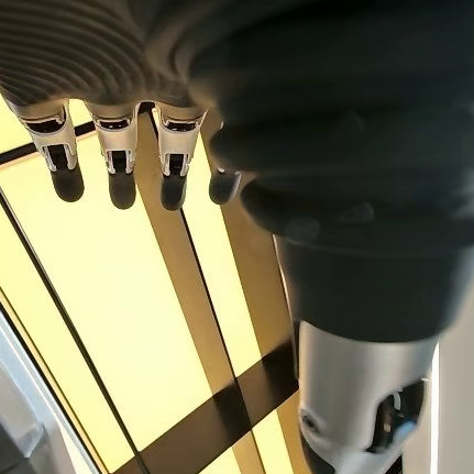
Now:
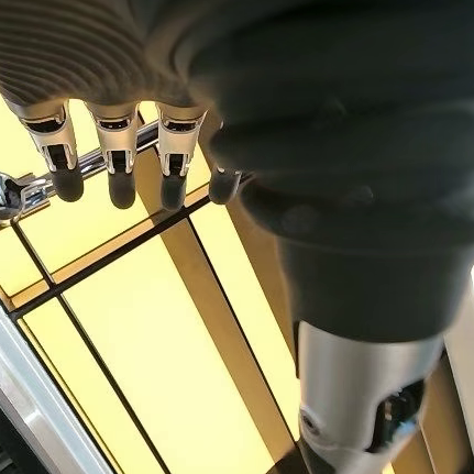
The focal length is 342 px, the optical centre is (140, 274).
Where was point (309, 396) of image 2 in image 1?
on the gripper
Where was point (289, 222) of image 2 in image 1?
on the gripper
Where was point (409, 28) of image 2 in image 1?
on the gripper
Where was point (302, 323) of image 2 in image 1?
on the gripper
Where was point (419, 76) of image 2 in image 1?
on the gripper
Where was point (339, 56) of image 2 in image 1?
on the gripper
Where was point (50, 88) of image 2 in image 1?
on the gripper
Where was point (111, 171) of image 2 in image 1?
on the gripper
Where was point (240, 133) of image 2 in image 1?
on the gripper
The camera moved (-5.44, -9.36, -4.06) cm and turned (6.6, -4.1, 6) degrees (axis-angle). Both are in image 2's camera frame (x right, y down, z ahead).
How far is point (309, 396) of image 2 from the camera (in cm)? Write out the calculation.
In image 1: it moves with the camera, so can't triangulate
Depth ≈ 7.7 cm
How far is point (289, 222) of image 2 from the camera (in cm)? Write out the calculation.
In image 1: it moves with the camera, so can't triangulate
Depth ≈ 6.1 cm
